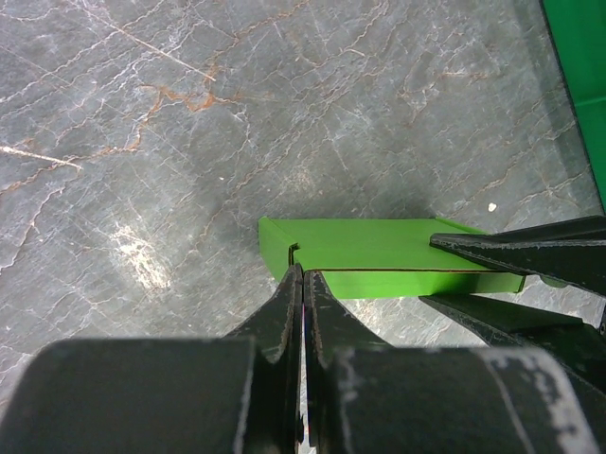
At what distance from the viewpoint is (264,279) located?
0.778 feet

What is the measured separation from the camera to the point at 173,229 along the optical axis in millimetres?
219

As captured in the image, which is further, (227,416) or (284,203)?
(284,203)

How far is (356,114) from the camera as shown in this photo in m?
0.241

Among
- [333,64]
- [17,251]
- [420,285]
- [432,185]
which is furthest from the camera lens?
[432,185]

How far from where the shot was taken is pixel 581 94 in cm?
27.2

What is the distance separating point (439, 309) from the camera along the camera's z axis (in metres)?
0.180

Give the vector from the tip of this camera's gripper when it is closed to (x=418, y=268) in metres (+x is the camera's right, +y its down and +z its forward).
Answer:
(0.049, -0.002, 0.011)

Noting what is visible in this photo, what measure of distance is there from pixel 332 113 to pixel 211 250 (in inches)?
4.51

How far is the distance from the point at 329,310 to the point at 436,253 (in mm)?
100

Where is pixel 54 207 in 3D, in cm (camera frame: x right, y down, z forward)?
(-13.9, -1.1, 20.0)

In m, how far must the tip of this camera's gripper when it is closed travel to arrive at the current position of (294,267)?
0.006

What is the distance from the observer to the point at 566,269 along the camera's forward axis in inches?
4.95

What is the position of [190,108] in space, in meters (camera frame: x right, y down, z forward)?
(-0.068, -0.069, 0.214)

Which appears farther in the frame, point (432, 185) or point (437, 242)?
point (432, 185)

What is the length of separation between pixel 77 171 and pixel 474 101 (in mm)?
261

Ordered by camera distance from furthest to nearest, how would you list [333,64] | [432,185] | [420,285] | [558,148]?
[558,148] → [432,185] → [333,64] → [420,285]

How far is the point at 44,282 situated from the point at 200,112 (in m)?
0.129

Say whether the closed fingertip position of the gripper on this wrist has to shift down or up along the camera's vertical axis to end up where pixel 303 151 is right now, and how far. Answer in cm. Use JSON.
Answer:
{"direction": "up", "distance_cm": 6.7}

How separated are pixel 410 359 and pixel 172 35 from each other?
0.228 meters

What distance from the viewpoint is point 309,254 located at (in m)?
0.157

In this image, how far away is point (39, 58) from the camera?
0.627ft

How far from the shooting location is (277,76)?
22.5 cm

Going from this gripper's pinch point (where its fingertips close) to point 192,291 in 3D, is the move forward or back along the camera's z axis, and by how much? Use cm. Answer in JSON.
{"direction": "forward", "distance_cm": 7.6}

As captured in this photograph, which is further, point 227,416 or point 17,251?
point 17,251

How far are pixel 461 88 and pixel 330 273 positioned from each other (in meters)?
0.191

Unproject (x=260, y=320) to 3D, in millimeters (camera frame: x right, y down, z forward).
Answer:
(-12, 23, 92)
